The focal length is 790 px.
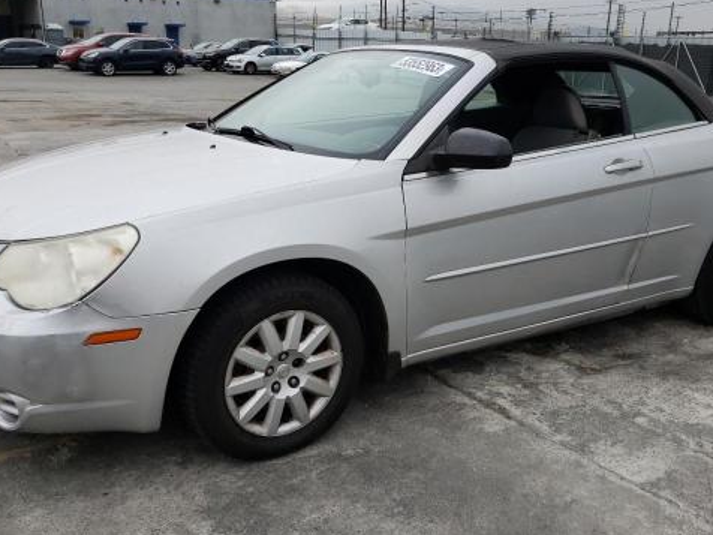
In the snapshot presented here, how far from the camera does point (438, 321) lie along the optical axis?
334 cm

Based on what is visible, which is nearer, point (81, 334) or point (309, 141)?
point (81, 334)

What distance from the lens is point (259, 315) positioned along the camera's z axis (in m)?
2.81

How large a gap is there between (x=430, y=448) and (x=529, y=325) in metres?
0.86

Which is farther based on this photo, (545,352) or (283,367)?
(545,352)

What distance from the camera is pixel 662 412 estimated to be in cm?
348

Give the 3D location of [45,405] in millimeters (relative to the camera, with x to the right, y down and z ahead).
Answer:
(-1025, 455, 2604)

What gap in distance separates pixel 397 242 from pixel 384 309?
10.9 inches

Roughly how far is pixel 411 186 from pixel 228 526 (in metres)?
1.45

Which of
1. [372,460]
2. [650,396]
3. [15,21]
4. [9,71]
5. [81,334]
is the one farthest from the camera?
[15,21]

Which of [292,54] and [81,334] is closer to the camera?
[81,334]

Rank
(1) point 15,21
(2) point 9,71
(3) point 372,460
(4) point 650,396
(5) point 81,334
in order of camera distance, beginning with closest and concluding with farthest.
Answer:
(5) point 81,334 < (3) point 372,460 < (4) point 650,396 < (2) point 9,71 < (1) point 15,21

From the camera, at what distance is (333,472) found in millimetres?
2966

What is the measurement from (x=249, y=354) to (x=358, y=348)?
492 mm

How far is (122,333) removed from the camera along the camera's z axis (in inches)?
102

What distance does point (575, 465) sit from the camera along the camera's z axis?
3.02 meters

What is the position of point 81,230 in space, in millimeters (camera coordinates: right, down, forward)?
(-922, -125, 2655)

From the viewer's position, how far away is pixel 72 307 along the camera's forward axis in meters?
2.56

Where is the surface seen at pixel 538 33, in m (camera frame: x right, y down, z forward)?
(10.04, -12.89, 43.49)

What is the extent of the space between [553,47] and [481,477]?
7.07 ft

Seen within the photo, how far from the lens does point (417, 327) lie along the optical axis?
10.8 feet

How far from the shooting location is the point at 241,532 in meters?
2.60

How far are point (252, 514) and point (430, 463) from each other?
73 cm
